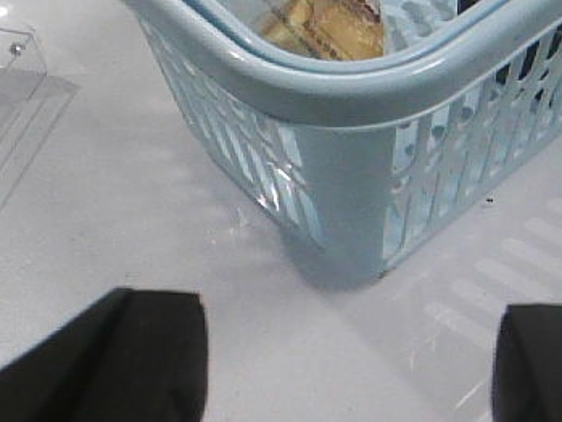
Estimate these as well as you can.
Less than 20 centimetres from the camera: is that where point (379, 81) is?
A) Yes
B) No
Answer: B
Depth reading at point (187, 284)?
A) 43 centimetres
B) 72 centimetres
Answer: A
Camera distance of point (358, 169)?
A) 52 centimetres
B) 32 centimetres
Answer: B
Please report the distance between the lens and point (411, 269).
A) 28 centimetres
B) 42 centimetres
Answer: B
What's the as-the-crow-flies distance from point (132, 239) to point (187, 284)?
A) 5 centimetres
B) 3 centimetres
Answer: A
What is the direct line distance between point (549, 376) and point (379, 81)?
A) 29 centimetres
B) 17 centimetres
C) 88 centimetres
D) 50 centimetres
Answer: B
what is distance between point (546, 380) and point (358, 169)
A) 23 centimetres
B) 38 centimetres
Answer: A
